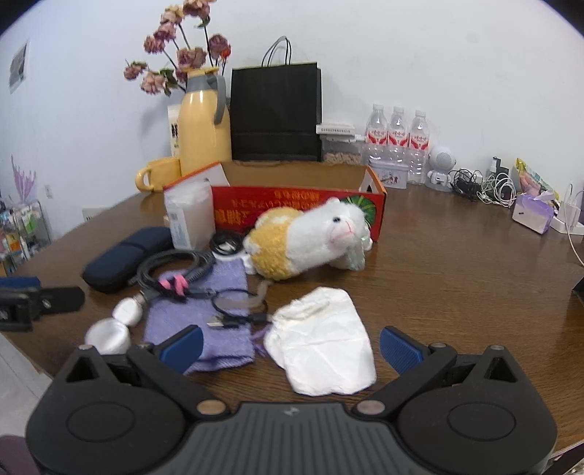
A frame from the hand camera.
Question: ok so the spot at pixel (178, 119) and the spot at pixel (472, 231), which one is further away from the camera in this shot
Tell me briefly.
Answer: Looks like the spot at pixel (178, 119).

Question: Please report the distance between the lens and the spot at pixel (364, 384). Give it in cm. Tell me briefly.
Answer: The camera is 16.9cm from the spot at pixel (364, 384).

Question: distance camera the spot at pixel (483, 346)
Give it in cm. Tell me briefly.
Answer: 19.3cm, roughly.

Question: farther from camera: the spot at pixel (419, 228) than the spot at pixel (321, 444)? (yes/no)
Answer: Yes

Question: Give me the range from the camera to the spot at pixel (447, 381). Give it in cm. Tell me briefly.
Answer: It's about 7.7cm away.

